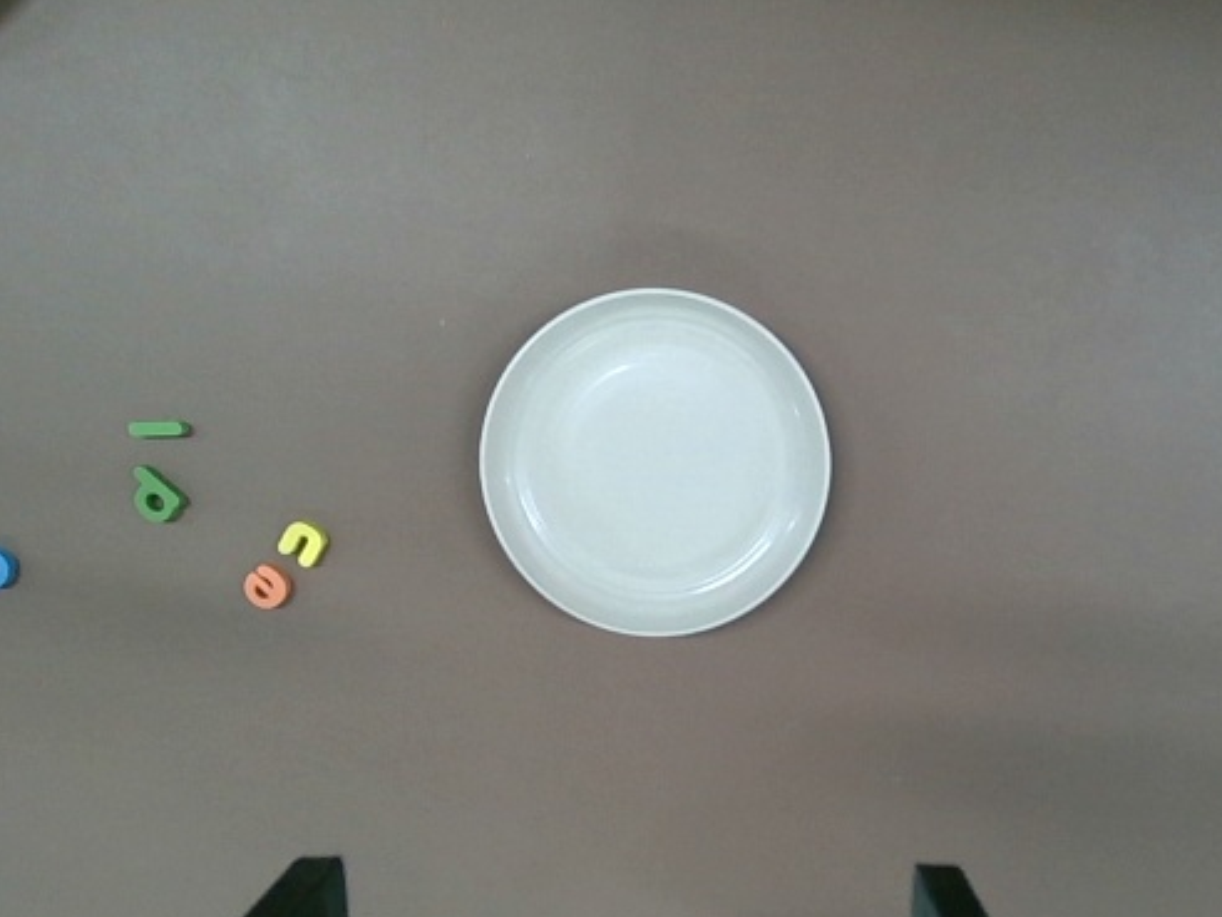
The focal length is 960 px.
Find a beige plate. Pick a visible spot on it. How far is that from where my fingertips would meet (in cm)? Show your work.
Where the fingertips would meet: at (638, 885), depth ≈ 16.4 cm
Beige plate: at (654, 458), depth ≈ 56.6 cm
Forward = object depth − fingertip depth = 56.6 − 16.4 = 40.2 cm
Right of the fingertips ≈ -1.7 cm
Down from the fingertips ≈ -10.5 cm
Distance = √(forward² + right² + down²) = √(40.2² + (-1.7)² + (-10.5)²) = 41.6 cm
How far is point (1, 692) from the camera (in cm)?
60.6
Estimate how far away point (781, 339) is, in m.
0.556
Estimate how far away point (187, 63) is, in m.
0.535
